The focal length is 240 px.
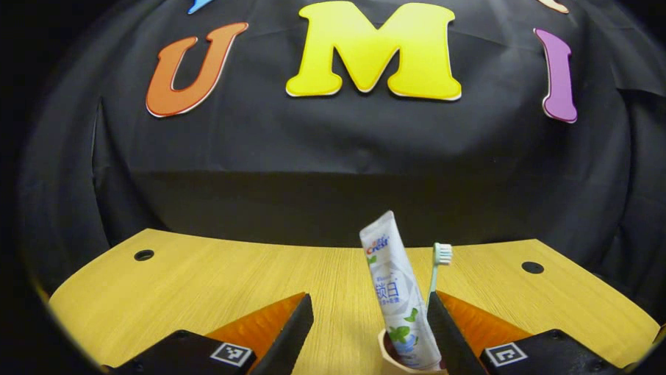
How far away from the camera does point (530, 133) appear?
39.1 cm

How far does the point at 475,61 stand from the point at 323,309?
2.007 feet

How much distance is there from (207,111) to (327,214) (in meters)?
0.38

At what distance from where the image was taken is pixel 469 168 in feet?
1.40

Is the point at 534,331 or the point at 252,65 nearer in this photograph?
the point at 534,331

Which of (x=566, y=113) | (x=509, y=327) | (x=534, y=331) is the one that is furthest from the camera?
(x=566, y=113)

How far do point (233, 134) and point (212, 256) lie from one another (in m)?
0.29

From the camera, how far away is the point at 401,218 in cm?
46.6

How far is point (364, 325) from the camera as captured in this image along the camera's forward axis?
0.26m

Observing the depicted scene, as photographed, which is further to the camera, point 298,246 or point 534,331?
point 298,246

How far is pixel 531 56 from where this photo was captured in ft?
1.11

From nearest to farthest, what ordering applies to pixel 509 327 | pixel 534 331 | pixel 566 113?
pixel 509 327 < pixel 534 331 < pixel 566 113

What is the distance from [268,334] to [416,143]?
429 millimetres

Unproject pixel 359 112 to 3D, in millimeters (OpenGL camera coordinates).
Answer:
(46, 165, -435)

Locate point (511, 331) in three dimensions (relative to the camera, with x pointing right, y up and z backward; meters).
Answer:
(0.082, -0.078, -0.067)

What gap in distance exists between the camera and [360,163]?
1.469ft

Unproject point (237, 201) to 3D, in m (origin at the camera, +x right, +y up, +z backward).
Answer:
(-0.210, -0.030, -0.485)

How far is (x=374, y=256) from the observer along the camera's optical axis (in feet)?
0.58

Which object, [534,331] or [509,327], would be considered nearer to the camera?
[509,327]

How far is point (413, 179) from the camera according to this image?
17.50 inches

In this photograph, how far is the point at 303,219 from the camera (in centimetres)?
48.3

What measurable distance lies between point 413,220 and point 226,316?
15.96 inches

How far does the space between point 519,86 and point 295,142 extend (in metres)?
0.52
